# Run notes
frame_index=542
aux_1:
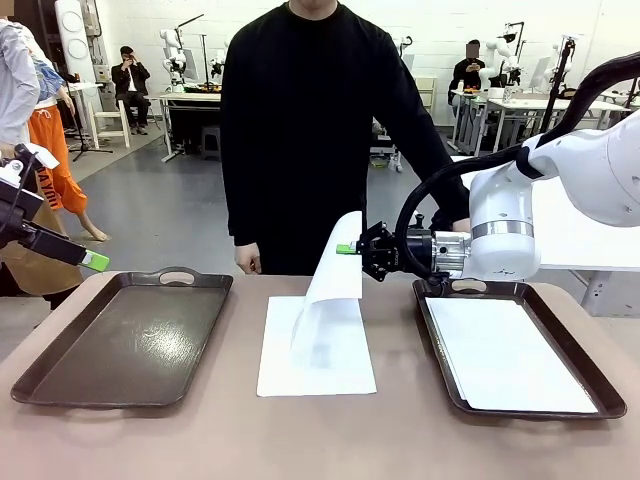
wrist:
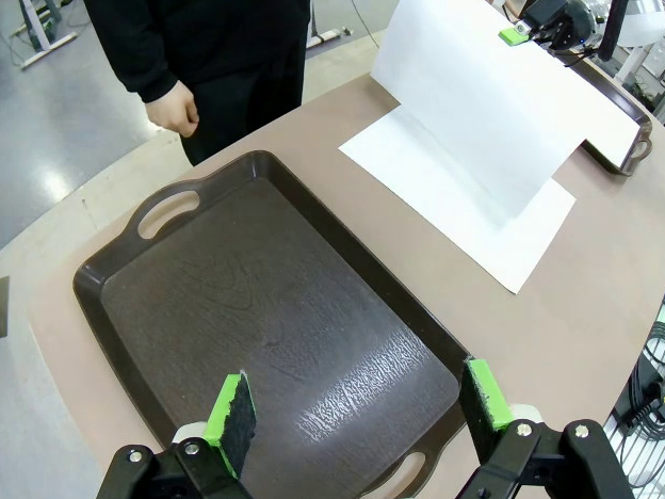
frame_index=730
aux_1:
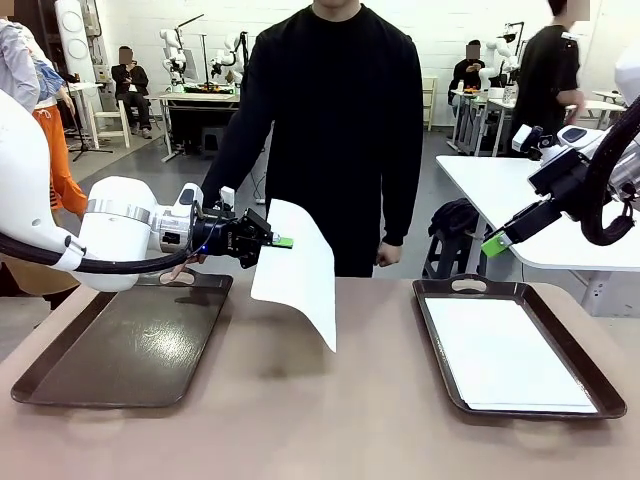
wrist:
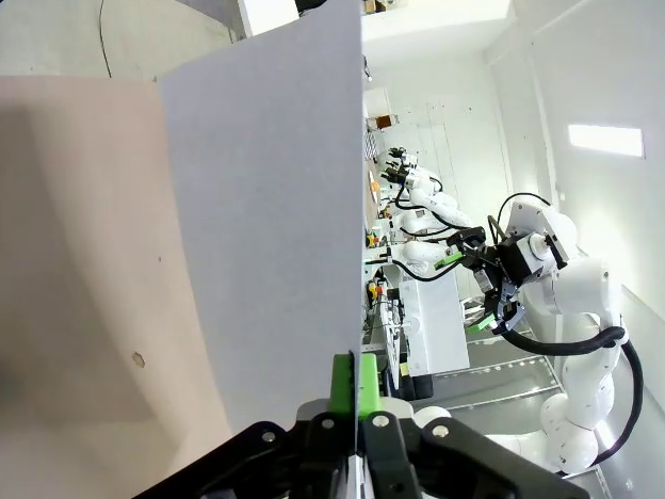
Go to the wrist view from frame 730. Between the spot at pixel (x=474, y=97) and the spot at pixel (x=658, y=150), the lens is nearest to the spot at pixel (x=658, y=150).
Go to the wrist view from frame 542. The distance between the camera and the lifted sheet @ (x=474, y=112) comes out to 0.435 meters.
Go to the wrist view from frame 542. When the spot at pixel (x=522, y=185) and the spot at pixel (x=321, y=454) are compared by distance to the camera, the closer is the spot at pixel (x=321, y=454).
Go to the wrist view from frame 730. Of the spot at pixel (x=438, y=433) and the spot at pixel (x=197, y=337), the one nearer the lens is the spot at pixel (x=438, y=433).
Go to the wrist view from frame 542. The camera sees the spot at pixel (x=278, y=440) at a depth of 0.337 meters.
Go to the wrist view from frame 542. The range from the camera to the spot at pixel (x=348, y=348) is 0.383 meters.
